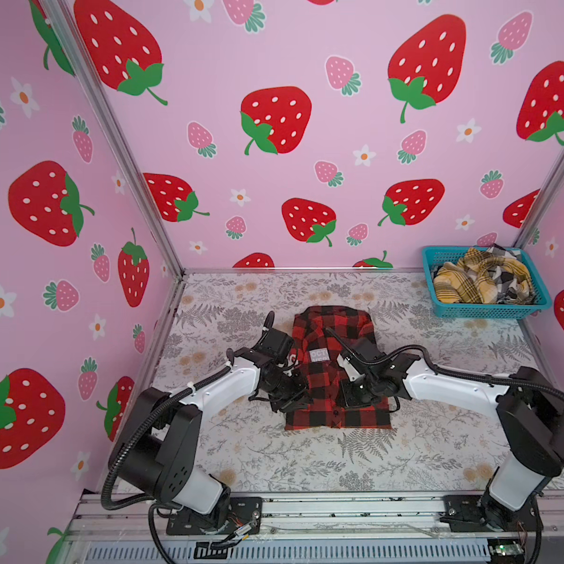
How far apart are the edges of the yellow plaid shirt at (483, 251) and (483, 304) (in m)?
0.209
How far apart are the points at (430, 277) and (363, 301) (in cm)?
23.0
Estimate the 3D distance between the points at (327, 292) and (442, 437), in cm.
56.8
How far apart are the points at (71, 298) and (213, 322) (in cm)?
40.8
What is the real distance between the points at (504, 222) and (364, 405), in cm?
78.2
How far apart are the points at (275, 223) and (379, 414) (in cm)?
67.3
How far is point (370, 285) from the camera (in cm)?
119.9
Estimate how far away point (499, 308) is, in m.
1.037
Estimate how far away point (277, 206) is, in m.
1.078
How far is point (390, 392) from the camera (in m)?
0.643
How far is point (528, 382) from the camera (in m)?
0.486
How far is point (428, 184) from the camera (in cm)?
103.0
